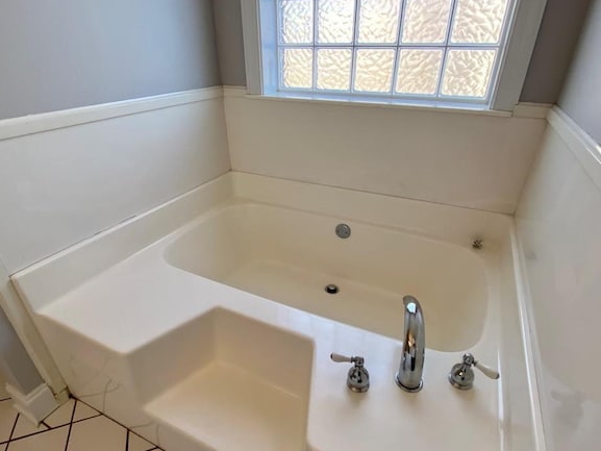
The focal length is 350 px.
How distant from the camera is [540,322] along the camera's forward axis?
0.80m

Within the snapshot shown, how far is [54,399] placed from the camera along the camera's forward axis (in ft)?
4.23

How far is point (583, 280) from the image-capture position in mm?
630

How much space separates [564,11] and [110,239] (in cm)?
176

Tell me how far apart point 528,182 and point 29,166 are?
1734 millimetres

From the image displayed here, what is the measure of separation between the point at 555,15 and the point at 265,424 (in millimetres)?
1611

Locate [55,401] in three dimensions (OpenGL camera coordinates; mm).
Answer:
(-927, -667, -1294)

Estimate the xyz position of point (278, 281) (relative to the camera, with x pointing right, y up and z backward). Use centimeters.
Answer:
(-12, -31, -187)

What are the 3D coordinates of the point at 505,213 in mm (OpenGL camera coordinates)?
(875, 53, -1475)

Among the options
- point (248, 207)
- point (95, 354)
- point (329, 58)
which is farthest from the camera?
point (248, 207)

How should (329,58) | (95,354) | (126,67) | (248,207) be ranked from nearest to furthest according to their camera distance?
(95,354) → (126,67) → (329,58) → (248,207)

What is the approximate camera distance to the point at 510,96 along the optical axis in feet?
4.22

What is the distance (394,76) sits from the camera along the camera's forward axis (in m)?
1.52

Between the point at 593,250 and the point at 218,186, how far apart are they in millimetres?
1599

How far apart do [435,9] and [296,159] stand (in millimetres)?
845

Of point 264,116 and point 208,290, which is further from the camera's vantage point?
point 264,116

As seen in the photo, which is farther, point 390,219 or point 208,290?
point 390,219

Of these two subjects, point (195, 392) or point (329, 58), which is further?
point (329, 58)

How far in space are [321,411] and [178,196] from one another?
3.90ft

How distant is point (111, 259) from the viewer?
1.36 meters

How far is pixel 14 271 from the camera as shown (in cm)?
108

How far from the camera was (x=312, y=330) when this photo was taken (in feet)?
3.48

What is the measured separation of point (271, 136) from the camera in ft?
5.84
